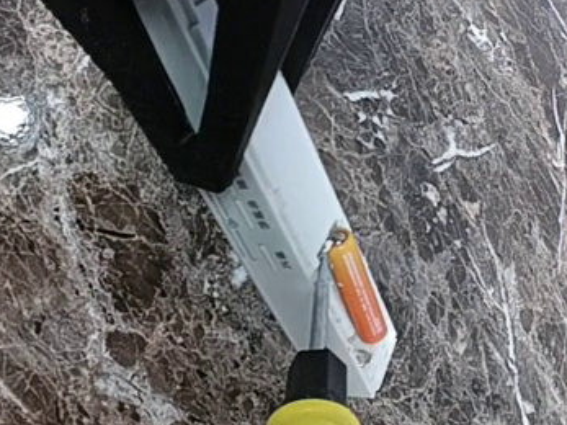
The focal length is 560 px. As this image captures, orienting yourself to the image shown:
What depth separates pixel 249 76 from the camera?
0.324 ft

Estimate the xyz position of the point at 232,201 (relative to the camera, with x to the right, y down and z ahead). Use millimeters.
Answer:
(-13, -3, 143)

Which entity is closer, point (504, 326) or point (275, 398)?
point (275, 398)

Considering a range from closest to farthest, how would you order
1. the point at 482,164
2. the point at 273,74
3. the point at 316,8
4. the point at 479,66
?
the point at 273,74
the point at 316,8
the point at 482,164
the point at 479,66

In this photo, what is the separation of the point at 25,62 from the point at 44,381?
0.141 metres

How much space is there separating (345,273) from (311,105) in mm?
159

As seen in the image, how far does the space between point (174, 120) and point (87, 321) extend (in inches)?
4.97

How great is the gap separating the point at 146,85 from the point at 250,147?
0.029m

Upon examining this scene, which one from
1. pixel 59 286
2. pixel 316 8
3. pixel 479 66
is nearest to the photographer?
pixel 316 8

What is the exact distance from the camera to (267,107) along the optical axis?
5.37 inches

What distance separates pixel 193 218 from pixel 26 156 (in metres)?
0.081

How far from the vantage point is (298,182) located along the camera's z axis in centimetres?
14.7

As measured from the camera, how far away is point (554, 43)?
0.467 m

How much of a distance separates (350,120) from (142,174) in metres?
0.128

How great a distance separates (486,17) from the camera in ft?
1.375

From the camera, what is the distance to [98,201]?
0.773 ft

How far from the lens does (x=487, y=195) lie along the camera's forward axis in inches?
14.06

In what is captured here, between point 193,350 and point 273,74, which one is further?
point 193,350

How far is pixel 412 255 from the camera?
312mm

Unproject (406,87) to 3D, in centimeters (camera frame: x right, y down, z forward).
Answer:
(7.8, -8.0, 34.7)

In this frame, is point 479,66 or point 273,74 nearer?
point 273,74

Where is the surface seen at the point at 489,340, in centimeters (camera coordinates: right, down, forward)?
(12.6, 8.1, 32.5)

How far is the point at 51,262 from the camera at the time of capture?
0.219 meters
